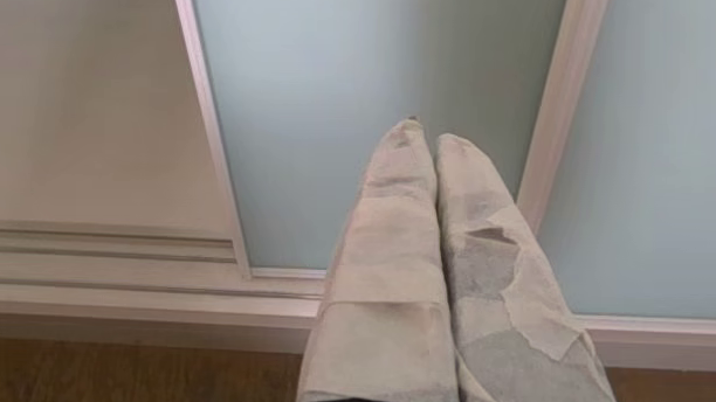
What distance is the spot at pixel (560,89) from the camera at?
about 0.552 metres

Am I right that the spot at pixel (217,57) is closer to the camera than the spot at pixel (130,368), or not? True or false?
true

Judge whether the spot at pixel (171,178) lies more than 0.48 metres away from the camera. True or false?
true

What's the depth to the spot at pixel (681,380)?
about 0.882 metres

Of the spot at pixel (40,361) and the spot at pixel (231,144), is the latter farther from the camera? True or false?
false

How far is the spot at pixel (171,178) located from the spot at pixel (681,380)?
about 0.662 metres

